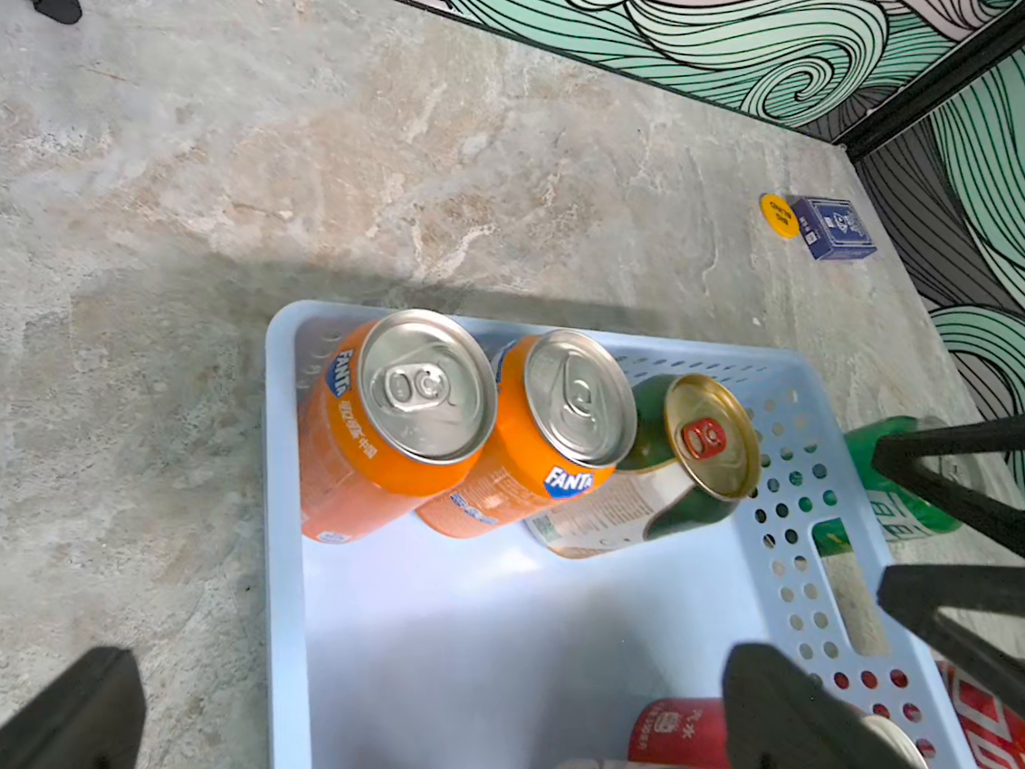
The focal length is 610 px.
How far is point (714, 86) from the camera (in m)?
0.69
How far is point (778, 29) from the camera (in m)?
0.64
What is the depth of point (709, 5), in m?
0.60
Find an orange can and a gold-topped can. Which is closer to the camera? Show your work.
Orange can: pixel (396, 427), depth ≈ 20.3 cm
Gold-topped can: pixel (685, 475), depth ≈ 25.3 cm
Compare the depths: 20.3 < 25.3
Answer: orange can
